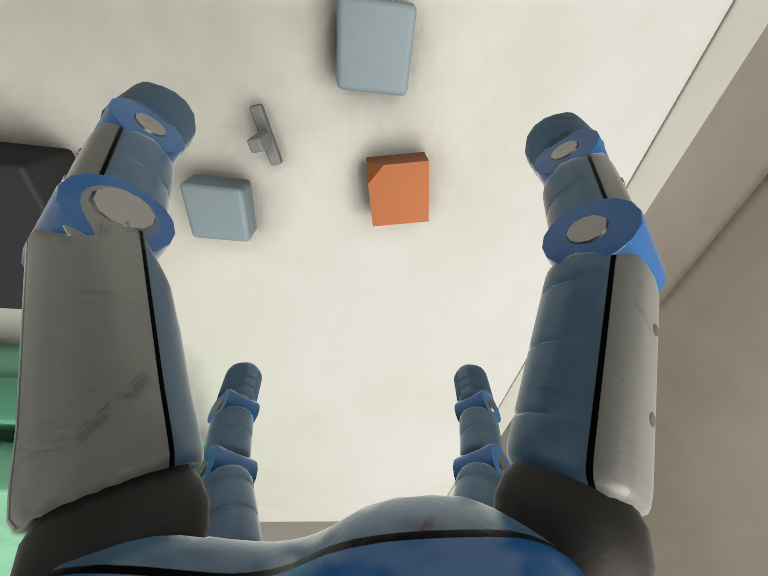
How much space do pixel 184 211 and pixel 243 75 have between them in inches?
5.27

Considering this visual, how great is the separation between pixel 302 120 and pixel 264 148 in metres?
0.044

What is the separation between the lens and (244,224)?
277 mm

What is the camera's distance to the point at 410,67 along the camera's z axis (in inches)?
9.34

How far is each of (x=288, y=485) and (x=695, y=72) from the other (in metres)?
0.830

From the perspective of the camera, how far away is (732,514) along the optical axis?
47.57 inches

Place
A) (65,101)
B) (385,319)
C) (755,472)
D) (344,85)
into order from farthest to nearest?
(755,472)
(385,319)
(65,101)
(344,85)

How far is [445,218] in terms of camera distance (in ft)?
1.022

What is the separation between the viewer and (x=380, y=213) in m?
0.276

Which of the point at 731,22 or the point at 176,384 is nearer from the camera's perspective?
the point at 176,384

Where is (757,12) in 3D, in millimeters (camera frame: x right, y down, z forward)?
(265, -195, 225)

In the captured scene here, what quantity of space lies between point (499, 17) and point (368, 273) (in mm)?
235

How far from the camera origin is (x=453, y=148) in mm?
273

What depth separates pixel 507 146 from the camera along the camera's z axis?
10.77 inches

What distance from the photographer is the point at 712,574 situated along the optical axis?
49.52 inches

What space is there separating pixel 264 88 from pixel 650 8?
0.282m

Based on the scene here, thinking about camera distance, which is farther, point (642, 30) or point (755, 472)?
point (755, 472)

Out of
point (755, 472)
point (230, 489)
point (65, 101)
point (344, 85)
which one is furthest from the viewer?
point (755, 472)

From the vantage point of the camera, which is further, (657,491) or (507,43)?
(657,491)

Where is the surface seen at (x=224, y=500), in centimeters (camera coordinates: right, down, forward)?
(-4.9, 6.6, 9.8)

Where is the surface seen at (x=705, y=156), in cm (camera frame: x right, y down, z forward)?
(114.6, -46.9, 113.0)

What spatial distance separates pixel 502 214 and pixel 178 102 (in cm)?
28.2

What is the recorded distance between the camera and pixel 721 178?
118.1 cm
